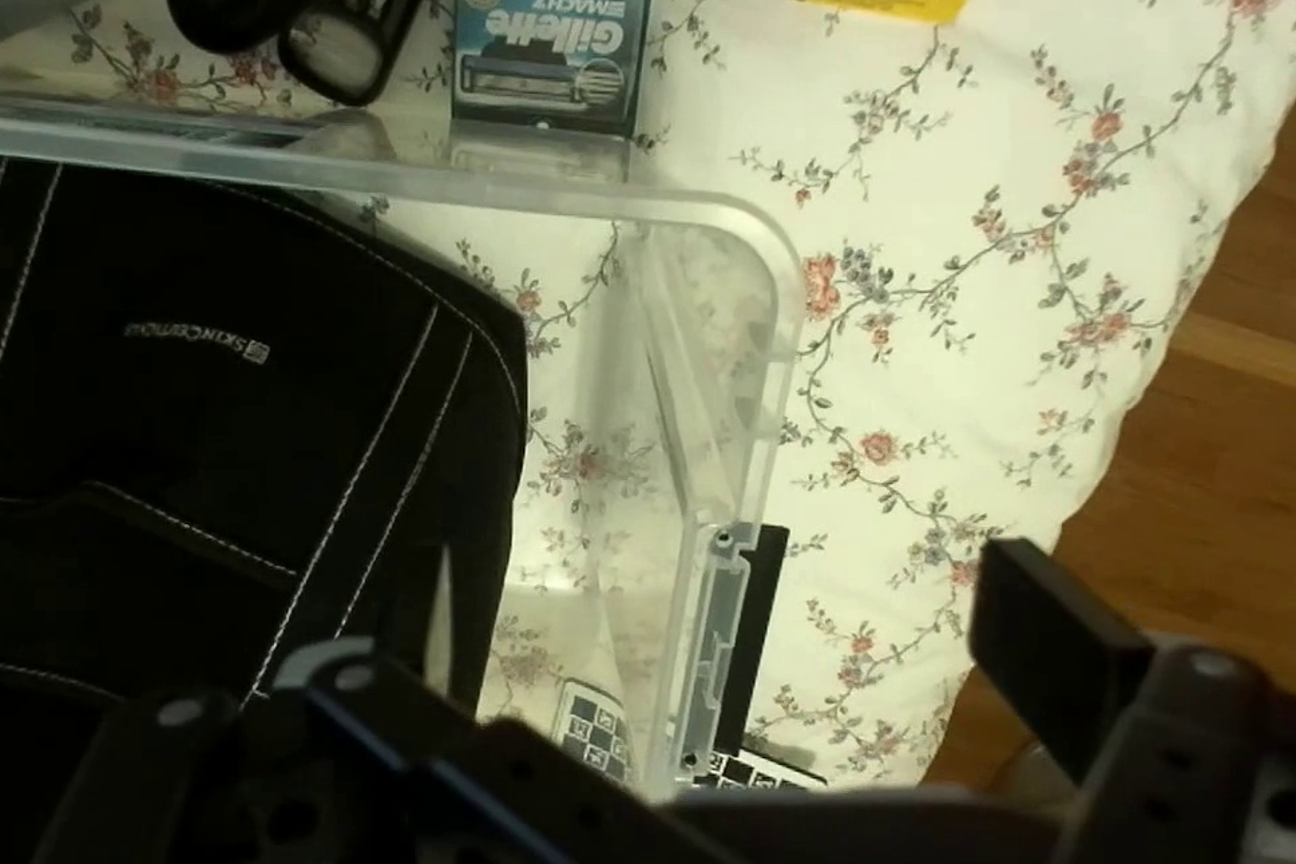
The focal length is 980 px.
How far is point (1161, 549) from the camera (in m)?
1.56
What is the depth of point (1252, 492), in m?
1.50
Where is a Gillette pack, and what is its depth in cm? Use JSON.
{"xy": [546, 46], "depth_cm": 49.2}
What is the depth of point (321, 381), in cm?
46.9
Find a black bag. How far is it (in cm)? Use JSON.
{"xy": [141, 408], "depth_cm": 45.7}
